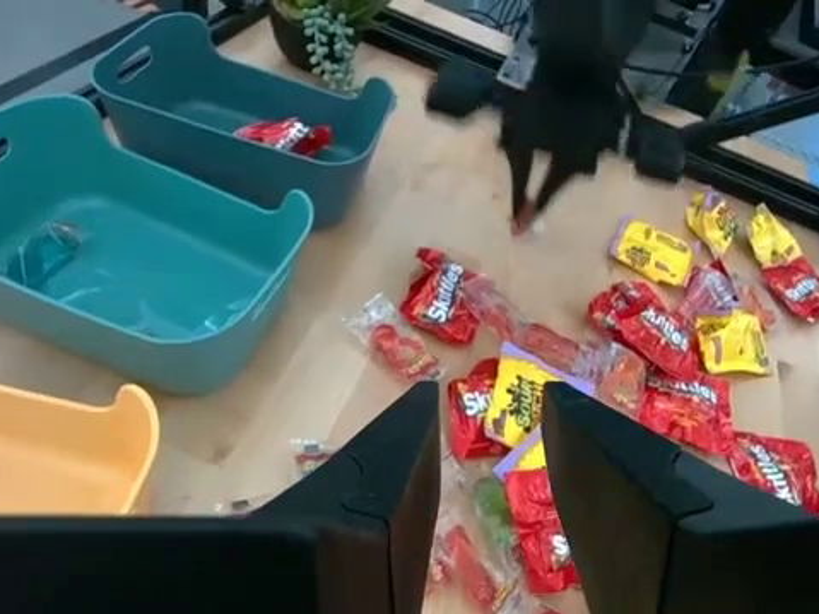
If the teal bin seen at (154, 259) were slid straight up to the top edge of the photo, would it still be in the left half?

Yes.

Suppose two copies of the candy seen at (770, 460) slid sideways at the same speed in opposite directions. Which way, right or left, is the one that exits the photo last going?

Left.

The teal bin seen at (154, 259) should sit in the middle of the final image. Trimming is not allowed, only adding canvas: which side, right or left?

Left.

